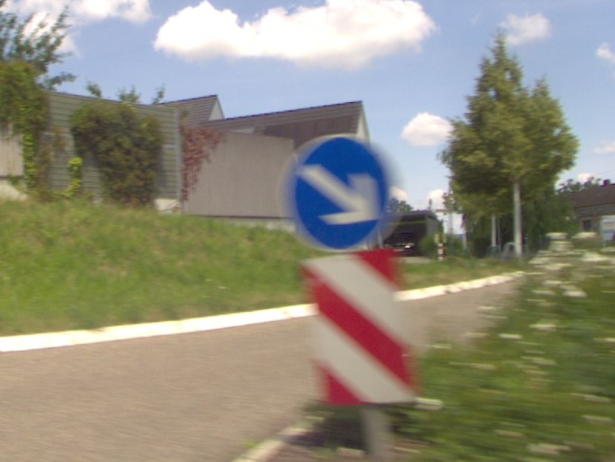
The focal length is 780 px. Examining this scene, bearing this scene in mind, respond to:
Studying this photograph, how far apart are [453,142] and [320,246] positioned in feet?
90.6

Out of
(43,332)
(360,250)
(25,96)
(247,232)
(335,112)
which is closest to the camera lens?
(360,250)

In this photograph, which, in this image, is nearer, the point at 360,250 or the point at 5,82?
the point at 360,250

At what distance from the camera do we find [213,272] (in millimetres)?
18006

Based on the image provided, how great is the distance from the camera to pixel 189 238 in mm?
19682

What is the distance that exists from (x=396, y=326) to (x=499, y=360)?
119 centimetres

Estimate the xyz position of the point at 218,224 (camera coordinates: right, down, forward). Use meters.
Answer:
(-2.57, -0.18, 22.26)

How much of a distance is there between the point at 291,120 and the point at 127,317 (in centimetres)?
3597

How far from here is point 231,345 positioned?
32.3ft

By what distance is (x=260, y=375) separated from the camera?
26.0 feet

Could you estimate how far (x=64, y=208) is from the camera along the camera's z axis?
18.5 m

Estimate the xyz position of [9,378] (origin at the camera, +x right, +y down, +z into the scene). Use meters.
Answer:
(-2.98, 1.42, 7.41)

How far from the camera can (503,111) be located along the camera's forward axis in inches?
1137

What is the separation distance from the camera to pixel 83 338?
970cm

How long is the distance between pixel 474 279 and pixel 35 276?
1085 centimetres

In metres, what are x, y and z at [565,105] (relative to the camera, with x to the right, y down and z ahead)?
(9.15, -4.38, 30.12)

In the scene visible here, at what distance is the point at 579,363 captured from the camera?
4886 mm

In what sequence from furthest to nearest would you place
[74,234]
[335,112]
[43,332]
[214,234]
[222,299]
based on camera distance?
[335,112] > [214,234] > [74,234] > [222,299] > [43,332]

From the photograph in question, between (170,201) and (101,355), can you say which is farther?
(170,201)

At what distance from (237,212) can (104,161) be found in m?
5.15

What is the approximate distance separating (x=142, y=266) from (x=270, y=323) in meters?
5.80

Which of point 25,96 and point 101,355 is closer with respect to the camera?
point 101,355

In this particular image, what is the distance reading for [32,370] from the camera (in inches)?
311
